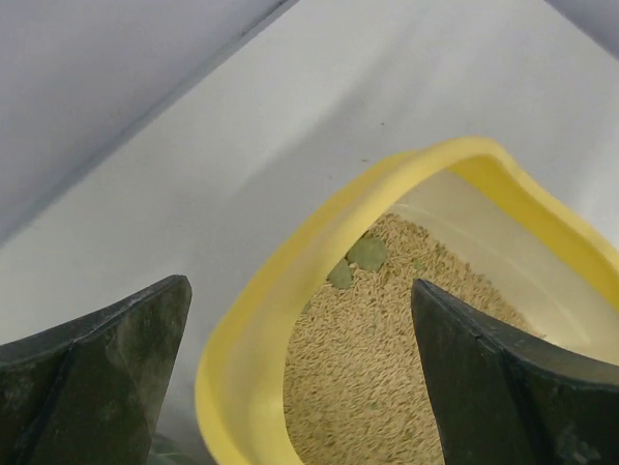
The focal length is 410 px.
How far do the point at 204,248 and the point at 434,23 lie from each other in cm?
37.6

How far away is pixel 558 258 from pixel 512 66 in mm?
271

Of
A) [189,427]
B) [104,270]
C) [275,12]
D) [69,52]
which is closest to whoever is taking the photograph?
[69,52]

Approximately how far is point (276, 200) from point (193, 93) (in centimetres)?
13.5

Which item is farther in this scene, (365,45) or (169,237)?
(365,45)

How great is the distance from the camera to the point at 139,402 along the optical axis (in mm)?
93

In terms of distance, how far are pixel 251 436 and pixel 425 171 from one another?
0.178 m

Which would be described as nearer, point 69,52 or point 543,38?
point 69,52

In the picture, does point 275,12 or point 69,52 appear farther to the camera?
point 275,12

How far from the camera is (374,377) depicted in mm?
325

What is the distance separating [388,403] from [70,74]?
335 mm

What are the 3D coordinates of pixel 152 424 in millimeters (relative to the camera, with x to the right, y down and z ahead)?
(-41, 50, 104)

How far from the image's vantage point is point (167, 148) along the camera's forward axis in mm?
373

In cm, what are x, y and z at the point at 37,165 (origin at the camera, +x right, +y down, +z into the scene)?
(-20.8, -5.2, 31.1)

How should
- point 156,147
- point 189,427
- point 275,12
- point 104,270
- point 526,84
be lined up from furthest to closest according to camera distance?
point 526,84 → point 275,12 → point 156,147 → point 104,270 → point 189,427

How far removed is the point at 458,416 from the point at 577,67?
55.3 cm

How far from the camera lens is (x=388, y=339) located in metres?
0.337

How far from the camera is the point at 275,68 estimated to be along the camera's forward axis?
0.419m

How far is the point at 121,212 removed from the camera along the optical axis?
347 millimetres

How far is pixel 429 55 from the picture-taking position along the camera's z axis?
46.2 cm

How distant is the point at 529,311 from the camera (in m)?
0.374

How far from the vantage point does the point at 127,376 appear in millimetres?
83

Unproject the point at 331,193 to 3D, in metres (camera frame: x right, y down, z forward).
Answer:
(0.021, -0.037, 0.387)
